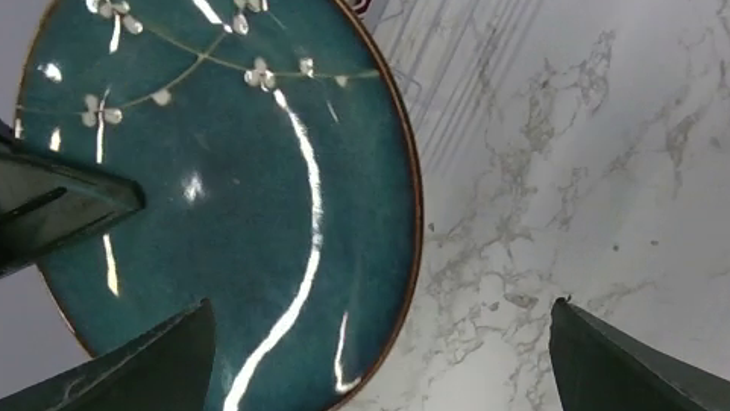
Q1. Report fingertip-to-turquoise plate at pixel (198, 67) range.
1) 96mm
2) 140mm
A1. 2) 140mm

